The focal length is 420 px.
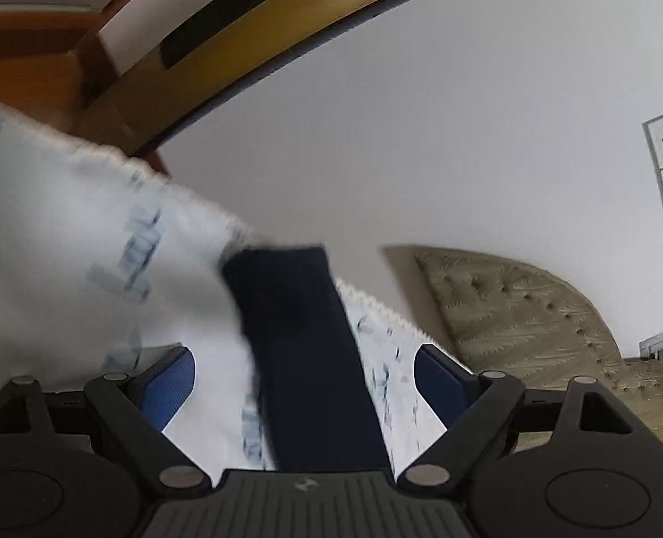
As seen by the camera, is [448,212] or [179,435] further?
[448,212]

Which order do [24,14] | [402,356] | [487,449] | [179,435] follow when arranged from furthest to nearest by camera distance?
[24,14] → [402,356] → [179,435] → [487,449]

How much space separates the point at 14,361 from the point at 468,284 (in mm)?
694

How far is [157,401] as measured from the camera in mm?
106

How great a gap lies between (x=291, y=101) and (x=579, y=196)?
0.54m

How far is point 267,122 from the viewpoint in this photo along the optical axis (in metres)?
0.71

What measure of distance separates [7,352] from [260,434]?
0.11m

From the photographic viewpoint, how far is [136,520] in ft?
0.15

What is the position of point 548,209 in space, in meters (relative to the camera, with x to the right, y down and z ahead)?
(0.382, -0.101, 0.661)

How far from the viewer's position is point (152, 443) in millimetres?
68

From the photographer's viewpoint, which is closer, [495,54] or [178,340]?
[178,340]

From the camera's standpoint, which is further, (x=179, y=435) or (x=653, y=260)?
(x=653, y=260)

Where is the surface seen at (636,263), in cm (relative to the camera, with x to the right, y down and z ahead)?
(58.2, -0.3, 64.3)

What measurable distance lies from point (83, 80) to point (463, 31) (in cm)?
82.4

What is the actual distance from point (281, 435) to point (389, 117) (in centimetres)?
60.4

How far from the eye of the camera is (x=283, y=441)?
0.562ft

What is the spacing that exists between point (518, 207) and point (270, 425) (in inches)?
25.05

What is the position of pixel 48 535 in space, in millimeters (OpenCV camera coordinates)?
(-38, 38, 39)

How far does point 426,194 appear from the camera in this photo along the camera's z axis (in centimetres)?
70.0

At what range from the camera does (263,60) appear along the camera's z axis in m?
0.46

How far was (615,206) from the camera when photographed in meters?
0.63

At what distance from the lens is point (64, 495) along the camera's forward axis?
48 mm

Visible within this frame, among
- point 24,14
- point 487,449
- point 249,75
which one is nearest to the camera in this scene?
point 487,449
